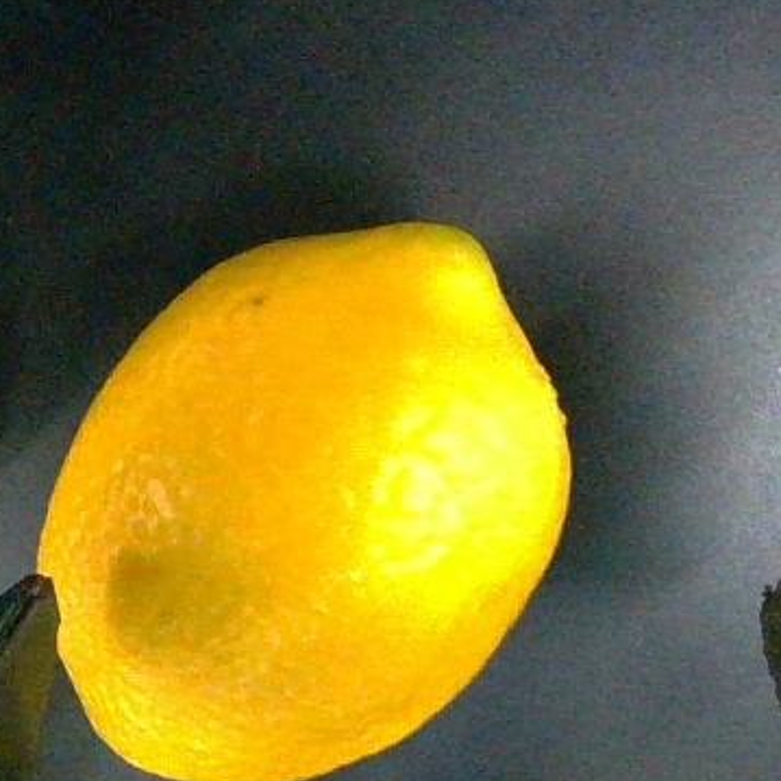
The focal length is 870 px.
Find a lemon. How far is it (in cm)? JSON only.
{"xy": [305, 510], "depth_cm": 9.4}
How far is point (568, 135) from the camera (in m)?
0.13
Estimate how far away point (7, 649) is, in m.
0.09
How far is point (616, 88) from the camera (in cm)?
13.1
